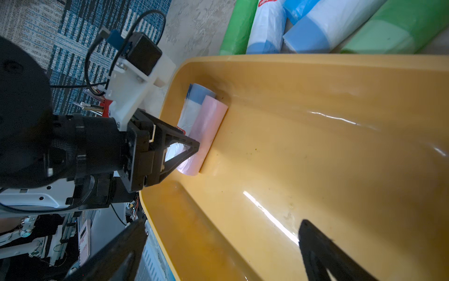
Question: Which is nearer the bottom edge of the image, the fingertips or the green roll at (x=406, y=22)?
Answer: The fingertips.

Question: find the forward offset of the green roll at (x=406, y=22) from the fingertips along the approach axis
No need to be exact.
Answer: Roughly 8 centimetres.

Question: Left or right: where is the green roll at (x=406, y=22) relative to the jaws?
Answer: Right.

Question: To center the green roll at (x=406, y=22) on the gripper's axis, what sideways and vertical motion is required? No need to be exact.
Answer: Right 14 centimetres, up 11 centimetres.

